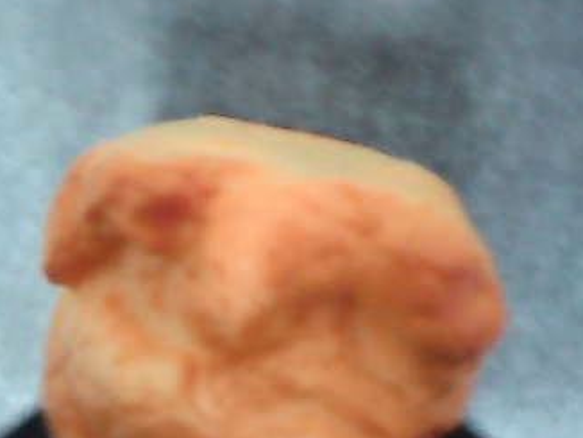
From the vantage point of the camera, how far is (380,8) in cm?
11.2

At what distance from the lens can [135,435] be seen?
0.080 meters

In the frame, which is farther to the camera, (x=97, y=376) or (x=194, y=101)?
(x=194, y=101)

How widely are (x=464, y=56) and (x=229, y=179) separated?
47 mm

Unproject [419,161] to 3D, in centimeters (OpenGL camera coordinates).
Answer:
(1.8, 0.8, -11.8)

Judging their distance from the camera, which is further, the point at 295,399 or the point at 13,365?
the point at 13,365

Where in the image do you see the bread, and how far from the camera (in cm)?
(256, 374), 7.9 cm

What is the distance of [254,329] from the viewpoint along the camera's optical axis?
78 mm

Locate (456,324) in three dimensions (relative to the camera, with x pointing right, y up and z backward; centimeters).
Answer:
(1.6, -1.0, -7.9)

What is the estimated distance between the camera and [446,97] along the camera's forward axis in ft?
0.375

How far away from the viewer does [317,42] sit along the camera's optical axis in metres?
0.114

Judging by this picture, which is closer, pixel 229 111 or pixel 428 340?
pixel 428 340

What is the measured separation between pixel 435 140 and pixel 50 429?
6.5 centimetres

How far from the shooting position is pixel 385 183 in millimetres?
84

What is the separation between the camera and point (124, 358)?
3.19 inches

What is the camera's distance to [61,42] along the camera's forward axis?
0.394 feet

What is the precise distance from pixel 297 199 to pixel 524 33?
49 millimetres
